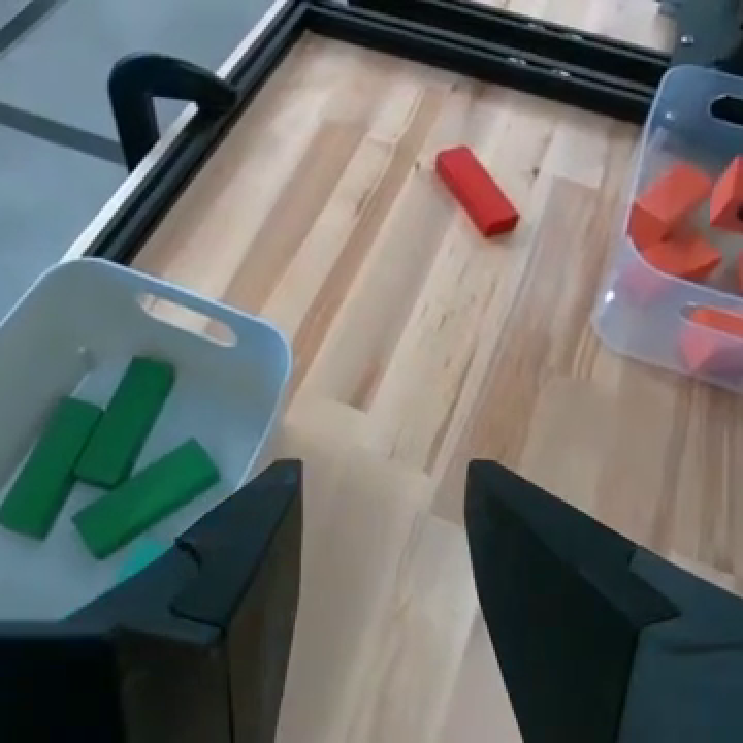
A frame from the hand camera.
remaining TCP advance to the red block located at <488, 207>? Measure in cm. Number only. 37.8
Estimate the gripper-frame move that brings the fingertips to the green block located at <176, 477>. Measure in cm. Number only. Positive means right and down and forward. [-9.3, 11.3, 21.3]
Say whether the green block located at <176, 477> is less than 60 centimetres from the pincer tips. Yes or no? Yes
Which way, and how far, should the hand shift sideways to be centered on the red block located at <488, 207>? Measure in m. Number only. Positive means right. 0.094
